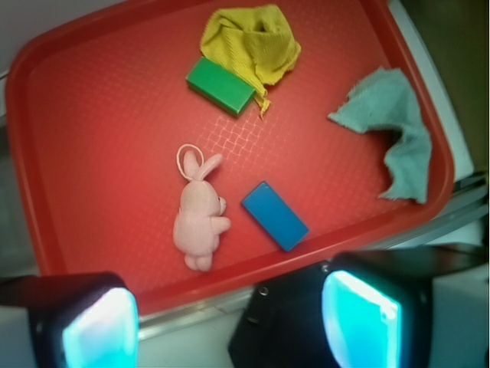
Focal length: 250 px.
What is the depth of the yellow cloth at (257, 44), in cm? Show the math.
Real size ≈ 6.5 cm
Opposite edges: (230, 71), (285, 18)
Size in pixels = √((285 - 230)² + (71 - 18)²) = 76 px
Distance = focal length · real size / size in pixels = 250 · 6.5 / 76 = 21.4 cm
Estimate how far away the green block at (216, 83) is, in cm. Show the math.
Real size ≈ 5.9 cm
Opposite edges: (193, 69), (247, 103)
Size in pixels = √((247 - 193)² + (103 - 69)²) = 64 px
Distance = focal length · real size / size in pixels = 250 · 5.9 / 64 = 23.0 cm
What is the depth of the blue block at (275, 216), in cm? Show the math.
Real size ≈ 5.9 cm
Opposite edges: (252, 191), (298, 241)
Size in pixels = √((298 - 252)² + (241 - 191)²) = 68 px
Distance = focal length · real size / size in pixels = 250 · 5.9 / 68 = 21.7 cm
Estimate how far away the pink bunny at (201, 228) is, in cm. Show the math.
Real size ≈ 9.2 cm
Opposite edges: (199, 270), (205, 162)
Size in pixels = √((205 - 199)² + (270 - 162)²) = 108 px
Distance = focal length · real size / size in pixels = 250 · 9.2 / 108 = 21.3 cm
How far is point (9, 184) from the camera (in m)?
0.240
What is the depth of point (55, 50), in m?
0.240
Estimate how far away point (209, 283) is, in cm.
22.1
